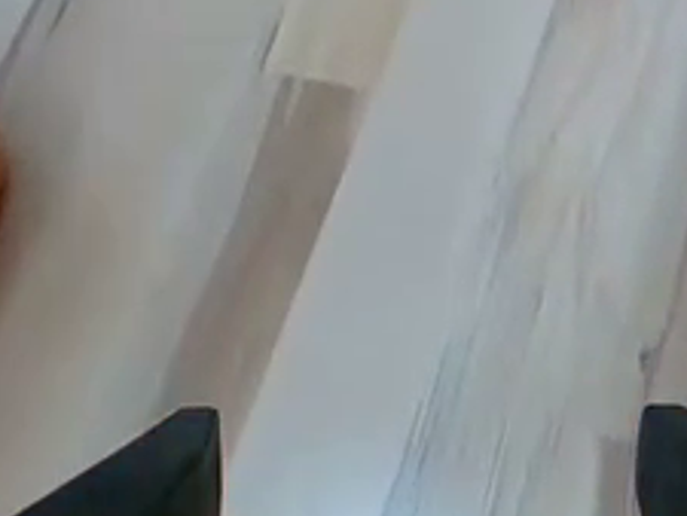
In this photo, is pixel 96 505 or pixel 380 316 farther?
pixel 380 316

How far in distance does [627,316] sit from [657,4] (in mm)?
99

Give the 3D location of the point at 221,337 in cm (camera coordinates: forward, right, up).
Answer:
(27.9, -3.5, -2.3)

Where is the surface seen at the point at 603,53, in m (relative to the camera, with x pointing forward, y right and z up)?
(0.292, 0.076, 0.060)

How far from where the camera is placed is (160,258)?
11.56 inches

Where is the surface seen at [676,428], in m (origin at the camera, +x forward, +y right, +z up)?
(0.099, 0.033, -0.017)

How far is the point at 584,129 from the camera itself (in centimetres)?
28.3

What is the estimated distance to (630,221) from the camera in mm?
269

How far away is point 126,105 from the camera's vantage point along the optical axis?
0.319 meters

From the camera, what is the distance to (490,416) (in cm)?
25.4

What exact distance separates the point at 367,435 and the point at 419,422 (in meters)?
0.014

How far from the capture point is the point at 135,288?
0.291 meters

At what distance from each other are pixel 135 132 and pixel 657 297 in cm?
16.6

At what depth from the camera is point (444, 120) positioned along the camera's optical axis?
29.3 centimetres

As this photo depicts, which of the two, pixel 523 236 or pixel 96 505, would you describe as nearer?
pixel 96 505

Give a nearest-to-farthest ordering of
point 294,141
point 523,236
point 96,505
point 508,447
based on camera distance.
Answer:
point 96,505, point 508,447, point 523,236, point 294,141

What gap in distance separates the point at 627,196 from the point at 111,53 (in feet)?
0.568

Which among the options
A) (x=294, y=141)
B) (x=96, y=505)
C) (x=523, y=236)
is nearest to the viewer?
(x=96, y=505)

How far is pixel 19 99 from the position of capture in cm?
33.0

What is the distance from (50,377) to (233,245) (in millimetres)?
65

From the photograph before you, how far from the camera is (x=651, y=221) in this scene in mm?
267

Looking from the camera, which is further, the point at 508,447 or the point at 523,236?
the point at 523,236

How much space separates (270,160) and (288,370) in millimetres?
67
